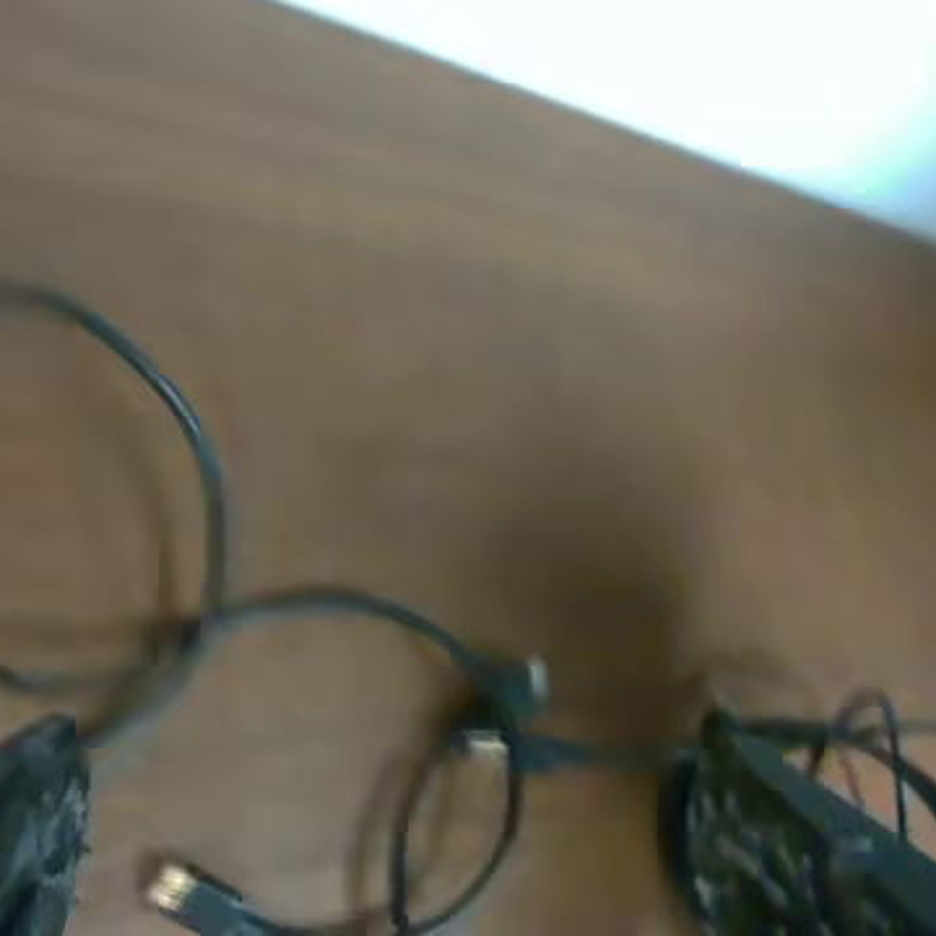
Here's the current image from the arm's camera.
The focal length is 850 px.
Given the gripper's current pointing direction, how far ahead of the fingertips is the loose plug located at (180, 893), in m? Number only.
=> 0.106
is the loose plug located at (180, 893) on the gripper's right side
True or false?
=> False.
